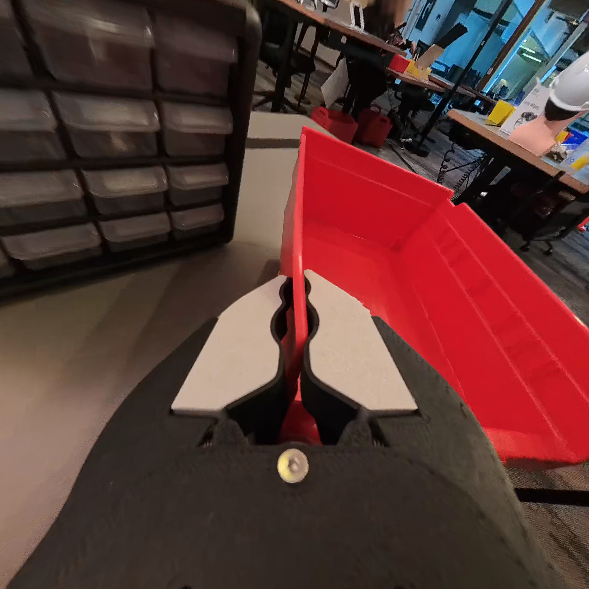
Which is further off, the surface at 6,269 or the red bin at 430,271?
red bin at 430,271
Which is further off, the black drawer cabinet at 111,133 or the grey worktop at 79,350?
grey worktop
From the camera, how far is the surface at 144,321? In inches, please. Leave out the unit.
9.2
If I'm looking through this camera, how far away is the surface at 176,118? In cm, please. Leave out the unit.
18.4
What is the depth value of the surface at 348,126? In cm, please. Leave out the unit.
247.9
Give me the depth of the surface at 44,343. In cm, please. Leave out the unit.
19.9
